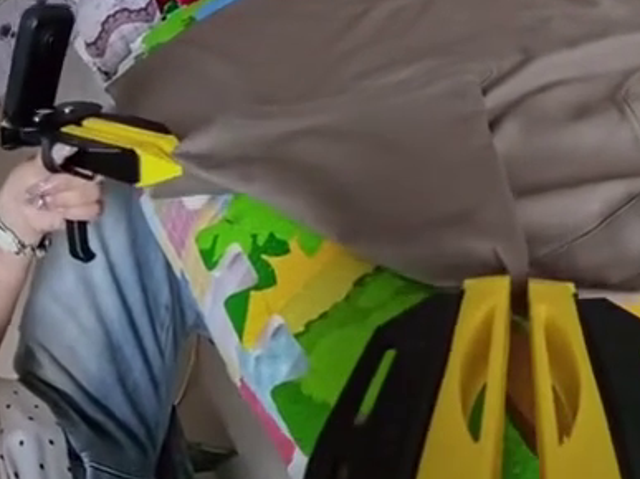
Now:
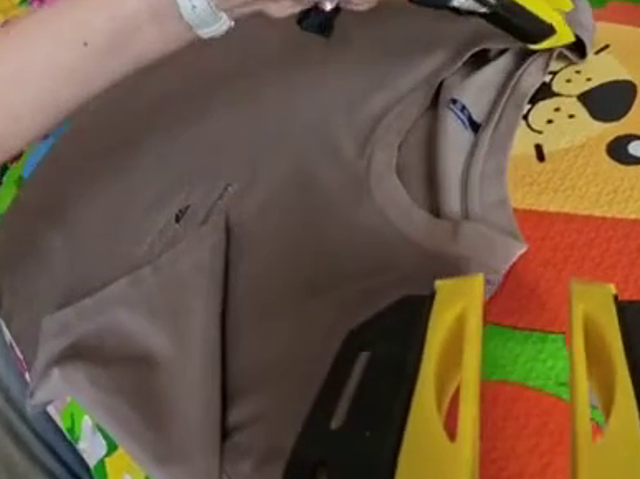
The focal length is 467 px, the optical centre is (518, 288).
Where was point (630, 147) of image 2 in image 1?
out of view
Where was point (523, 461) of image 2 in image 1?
out of view
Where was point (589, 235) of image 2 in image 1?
out of view
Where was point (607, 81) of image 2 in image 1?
out of view
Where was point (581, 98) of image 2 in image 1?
out of view
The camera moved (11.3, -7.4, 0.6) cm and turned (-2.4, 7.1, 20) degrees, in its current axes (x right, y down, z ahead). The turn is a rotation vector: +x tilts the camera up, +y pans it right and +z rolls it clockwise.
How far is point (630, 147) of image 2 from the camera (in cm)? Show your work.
Same point in image 1: out of view, so can't triangulate
Depth by eye ≈ 32.4 cm
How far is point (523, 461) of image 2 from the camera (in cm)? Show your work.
Same point in image 1: out of view, so can't triangulate
Depth by eye ≈ 22.2 cm
